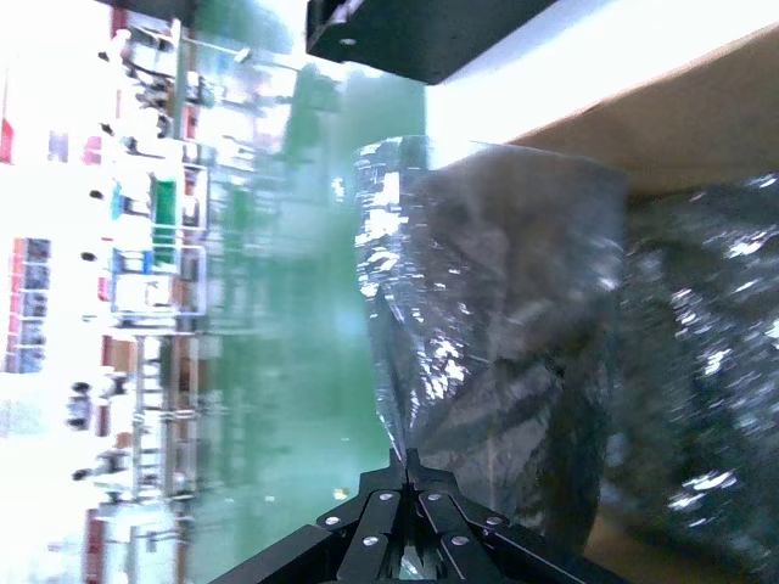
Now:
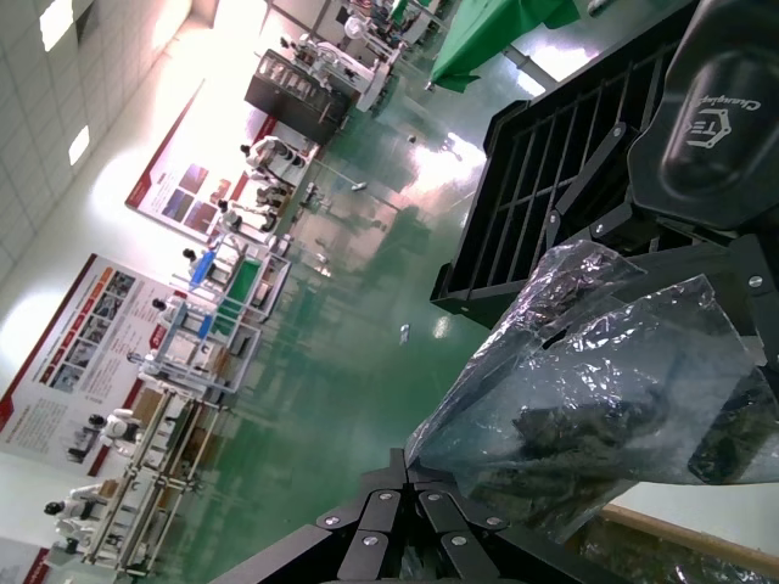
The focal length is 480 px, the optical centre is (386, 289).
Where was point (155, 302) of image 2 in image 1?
[84, 256]
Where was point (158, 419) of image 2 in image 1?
[141, 364]
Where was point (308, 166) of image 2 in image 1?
[178, 48]
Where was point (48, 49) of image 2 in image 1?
out of view
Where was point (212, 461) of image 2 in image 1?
[209, 383]
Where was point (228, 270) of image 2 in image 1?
[145, 198]
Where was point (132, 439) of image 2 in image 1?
[124, 391]
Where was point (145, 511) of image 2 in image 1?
[167, 447]
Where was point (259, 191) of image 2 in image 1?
[138, 96]
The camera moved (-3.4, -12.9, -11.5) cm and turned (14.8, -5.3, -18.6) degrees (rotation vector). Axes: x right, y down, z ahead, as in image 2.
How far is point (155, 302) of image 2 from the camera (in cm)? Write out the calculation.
In image 1: (84, 256)
Lens distortion: small
Corrected for the turn = (84, 256) rotated by (-14.8, 5.3, 18.6) degrees = (150, 294)
Parallax in y = 294 - 302 = -8 px, too small to triangulate
Estimated depth ≈ 669.6 cm
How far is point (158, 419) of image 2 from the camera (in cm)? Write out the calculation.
In image 1: (141, 364)
Lens distortion: small
Corrected for the turn = (141, 364) rotated by (-14.8, 5.3, 18.6) degrees = (152, 412)
Parallax in y = 412 - 419 = -7 px, too small to triangulate
Estimated depth ≈ 577.3 cm
